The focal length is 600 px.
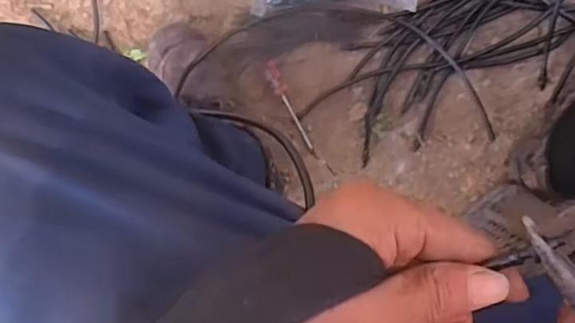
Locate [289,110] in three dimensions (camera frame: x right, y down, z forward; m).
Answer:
(0.002, -0.063, 0.741)

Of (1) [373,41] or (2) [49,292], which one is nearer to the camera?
(2) [49,292]

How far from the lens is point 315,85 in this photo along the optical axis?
0.75 m

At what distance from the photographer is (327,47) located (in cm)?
73.7

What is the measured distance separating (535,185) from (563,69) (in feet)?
0.47

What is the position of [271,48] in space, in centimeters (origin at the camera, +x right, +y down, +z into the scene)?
(-2.0, -13.8, 73.3)

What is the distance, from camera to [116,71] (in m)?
0.37

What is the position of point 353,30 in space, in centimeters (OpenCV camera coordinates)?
(7.9, -15.7, 72.4)

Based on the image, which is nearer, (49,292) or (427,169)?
(49,292)

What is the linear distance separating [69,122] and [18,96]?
0.03m

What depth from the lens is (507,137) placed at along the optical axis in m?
0.70

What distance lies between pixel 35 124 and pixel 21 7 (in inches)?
22.52

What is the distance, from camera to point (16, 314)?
0.960 feet

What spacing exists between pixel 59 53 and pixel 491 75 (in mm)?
530

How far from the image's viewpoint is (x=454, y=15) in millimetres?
697

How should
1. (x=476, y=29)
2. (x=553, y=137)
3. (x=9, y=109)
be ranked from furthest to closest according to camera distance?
(x=476, y=29) > (x=553, y=137) > (x=9, y=109)

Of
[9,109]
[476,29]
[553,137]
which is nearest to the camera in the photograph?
[9,109]

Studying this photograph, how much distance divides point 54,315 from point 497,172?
0.56 meters

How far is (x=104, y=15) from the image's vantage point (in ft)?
2.52

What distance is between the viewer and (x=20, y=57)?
29.8 centimetres

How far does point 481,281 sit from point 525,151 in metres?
0.47

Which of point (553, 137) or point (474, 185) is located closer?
point (553, 137)

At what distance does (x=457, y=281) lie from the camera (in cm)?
23.4
